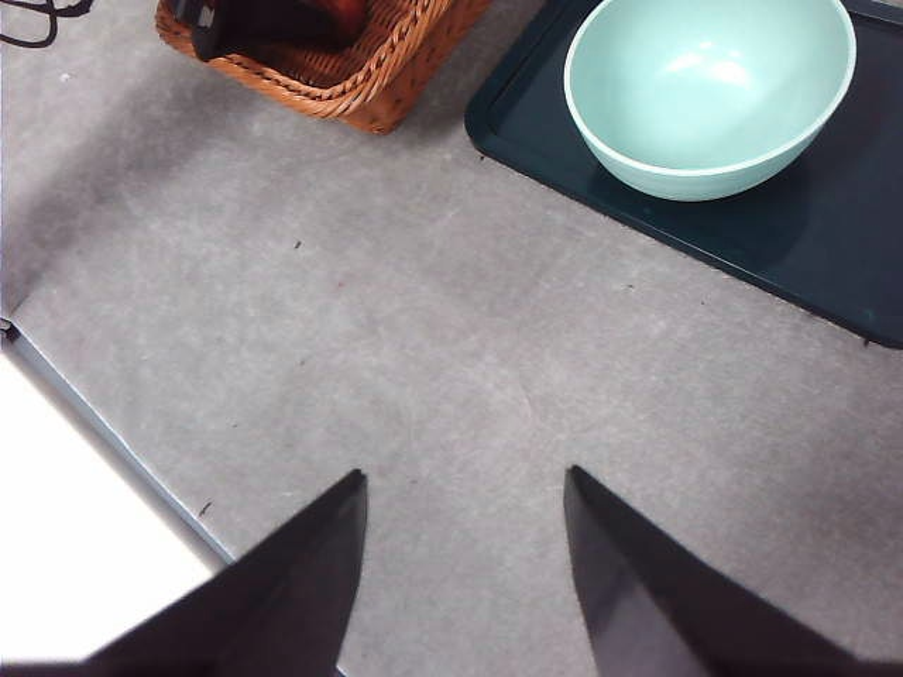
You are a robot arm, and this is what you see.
Since the basket at (368, 85) won't move, the dark tray at (813, 236) must go to the left in the image to meet it.
Best lateral move for the gripper to clear the teal bowl at (697, 98): left.
Gripper direction (vertical, image) to get away from the teal bowl at (697, 98): down.
Considering only the image's vertical axis, the way the dark tray at (813, 236) lies from the teal bowl at (697, 98) is down.
Along the image's vertical axis, the dark tray at (813, 236) is displaced from the basket at (368, 85) in this direction: down.
